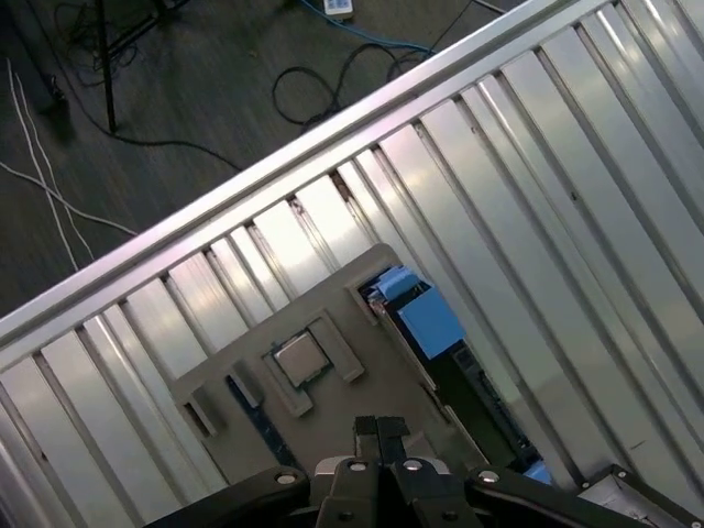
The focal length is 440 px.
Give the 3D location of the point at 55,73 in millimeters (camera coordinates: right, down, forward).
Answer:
(-811, -541, 1191)

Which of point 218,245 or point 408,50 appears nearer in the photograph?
point 218,245

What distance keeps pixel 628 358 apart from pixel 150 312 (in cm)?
39.3

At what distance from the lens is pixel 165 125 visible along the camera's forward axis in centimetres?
119.9

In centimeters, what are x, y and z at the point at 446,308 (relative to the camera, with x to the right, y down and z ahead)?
(4.3, 1.8, 19.5)

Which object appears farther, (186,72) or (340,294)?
(186,72)

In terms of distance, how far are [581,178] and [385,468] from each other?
32.8 cm

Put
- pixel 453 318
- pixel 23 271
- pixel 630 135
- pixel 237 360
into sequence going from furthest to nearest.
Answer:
1. pixel 23 271
2. pixel 630 135
3. pixel 237 360
4. pixel 453 318

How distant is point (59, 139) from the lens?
119.4 centimetres

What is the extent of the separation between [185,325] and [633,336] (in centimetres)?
36.8

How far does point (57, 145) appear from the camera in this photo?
47.01 inches

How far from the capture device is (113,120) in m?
1.190

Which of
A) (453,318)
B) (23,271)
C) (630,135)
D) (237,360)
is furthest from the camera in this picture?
(23,271)

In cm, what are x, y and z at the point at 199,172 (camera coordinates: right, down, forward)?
(-41.2, -26.6, 119.8)

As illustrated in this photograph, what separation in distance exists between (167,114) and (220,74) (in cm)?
18.5

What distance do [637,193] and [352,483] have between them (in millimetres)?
369

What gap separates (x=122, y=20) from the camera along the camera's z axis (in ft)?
3.891

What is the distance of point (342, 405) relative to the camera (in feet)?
1.120

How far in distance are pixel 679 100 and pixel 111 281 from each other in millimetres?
497

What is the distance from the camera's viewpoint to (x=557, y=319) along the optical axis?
35.6 cm

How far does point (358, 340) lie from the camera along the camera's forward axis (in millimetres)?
342

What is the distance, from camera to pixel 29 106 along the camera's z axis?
1195 millimetres

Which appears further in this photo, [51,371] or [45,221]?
[45,221]
